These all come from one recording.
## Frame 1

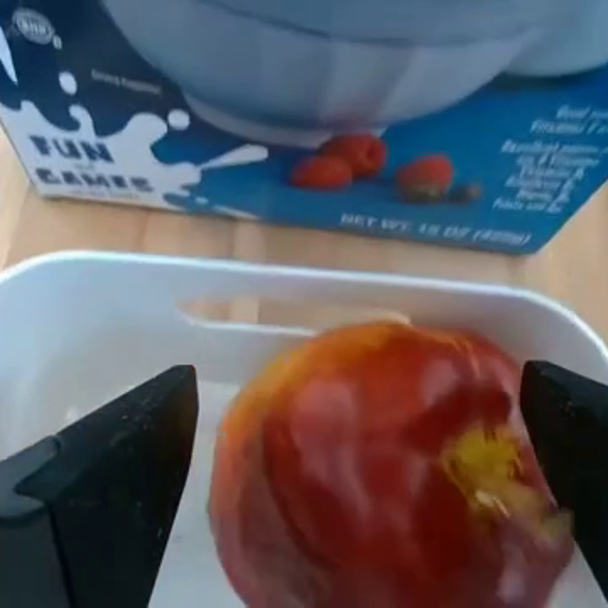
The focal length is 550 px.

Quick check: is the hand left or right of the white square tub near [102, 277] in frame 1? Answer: right
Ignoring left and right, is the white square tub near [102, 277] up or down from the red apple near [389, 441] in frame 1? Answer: up
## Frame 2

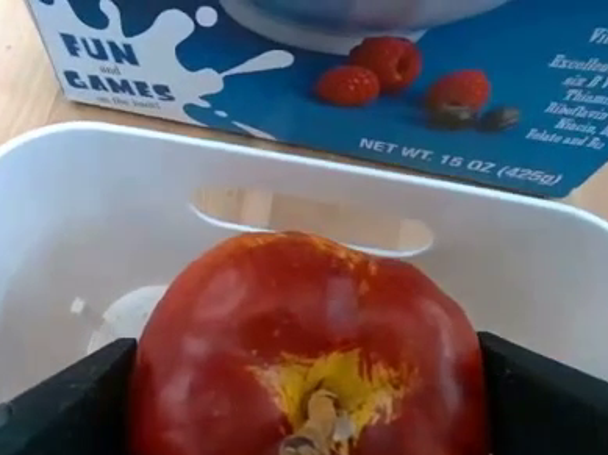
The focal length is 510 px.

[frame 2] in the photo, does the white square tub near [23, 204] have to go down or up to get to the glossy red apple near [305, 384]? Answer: down
